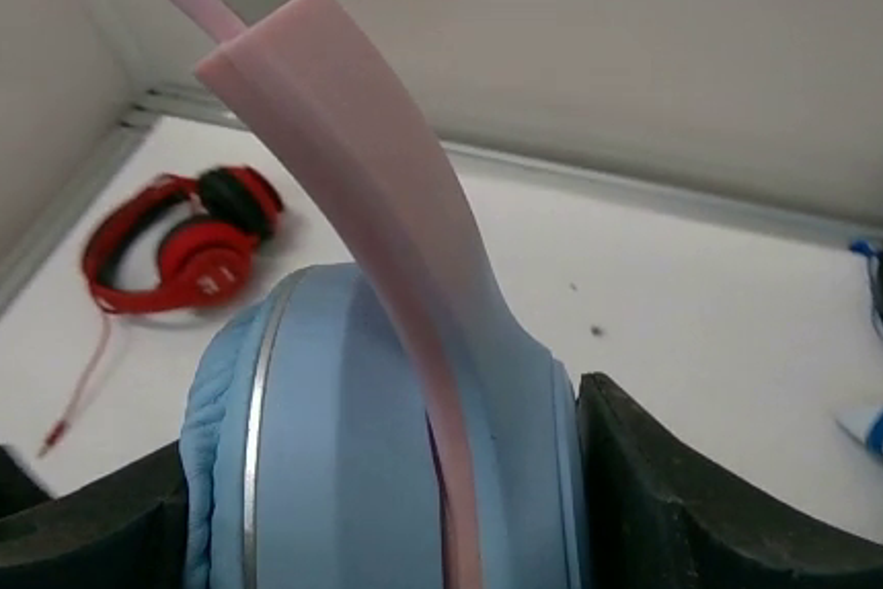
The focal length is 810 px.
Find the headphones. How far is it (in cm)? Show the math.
Position in the image: (204, 253)
Edge pixels: (83, 252), (273, 231)
Size in pixels = √((273 - 83)² + (252 - 231)²) = 191 px
Physical size ≈ 18.5 cm
Depth = focal length × physical size / size in pixels = 810 × 18.5 / 191 = 78.5 cm
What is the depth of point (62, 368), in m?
0.760
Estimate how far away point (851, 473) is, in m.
0.609
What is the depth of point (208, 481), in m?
0.094
